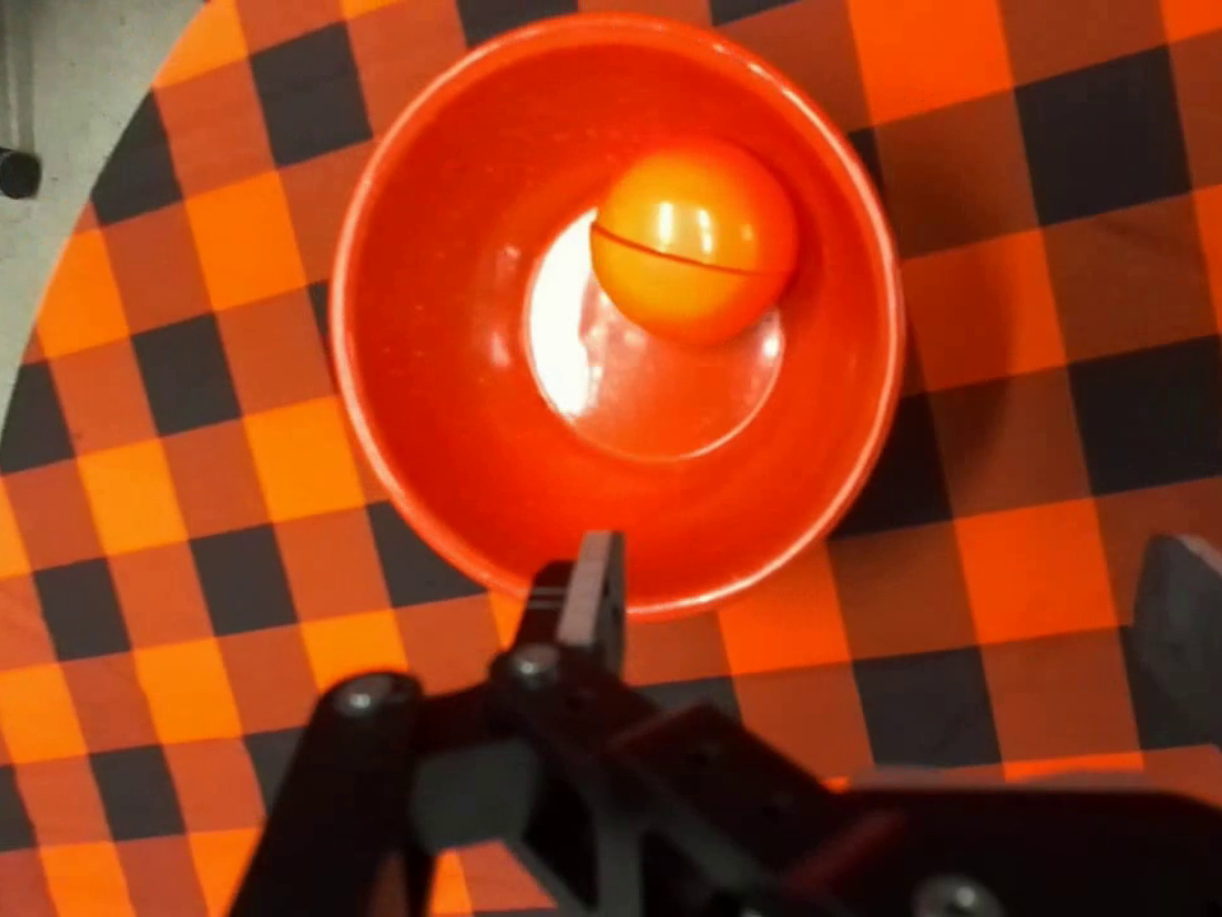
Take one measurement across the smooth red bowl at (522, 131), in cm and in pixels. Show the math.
True size ≈ 16.0 cm
Opposite edges: (335, 271), (901, 351)
Apparent size = √((901 − 335)² + (351 − 271)²) = 572 px
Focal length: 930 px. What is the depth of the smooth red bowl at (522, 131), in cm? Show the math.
Depth = focal length × true size / apparent size = 930 × 16.0 / 572 = 26.0 cm
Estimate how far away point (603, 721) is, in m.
0.104
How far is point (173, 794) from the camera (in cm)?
38.6
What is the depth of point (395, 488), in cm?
26.7
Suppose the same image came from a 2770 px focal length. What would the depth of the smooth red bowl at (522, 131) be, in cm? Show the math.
Depth = focal length × true size / apparent size = 2770 × 16.0 / 572 = 77.5 cm
